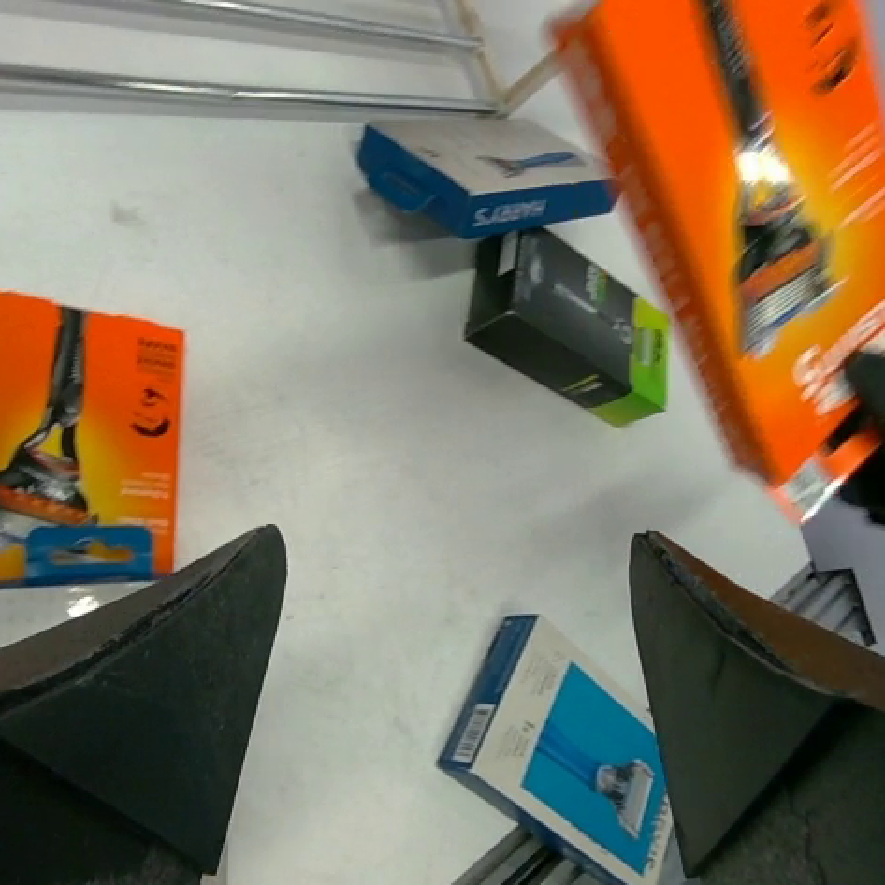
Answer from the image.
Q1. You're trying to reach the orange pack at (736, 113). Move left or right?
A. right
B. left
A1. A

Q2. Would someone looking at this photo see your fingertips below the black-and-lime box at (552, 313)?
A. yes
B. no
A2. A

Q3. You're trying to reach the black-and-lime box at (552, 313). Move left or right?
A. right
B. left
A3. A

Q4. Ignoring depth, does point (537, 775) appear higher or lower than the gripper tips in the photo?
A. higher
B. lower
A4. B

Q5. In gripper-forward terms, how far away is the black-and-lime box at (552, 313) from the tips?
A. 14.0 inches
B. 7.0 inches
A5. A

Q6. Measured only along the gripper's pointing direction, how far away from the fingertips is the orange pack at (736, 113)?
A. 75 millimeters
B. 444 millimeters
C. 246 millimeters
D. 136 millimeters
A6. D

